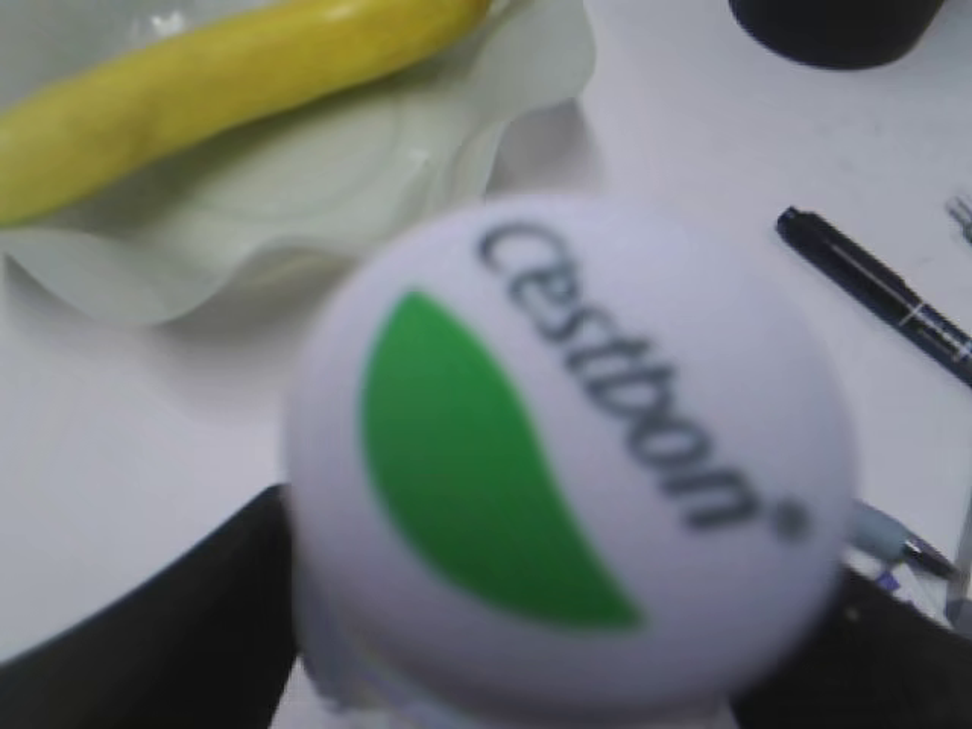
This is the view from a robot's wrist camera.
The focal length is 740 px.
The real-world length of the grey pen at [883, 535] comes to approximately 3 cm.
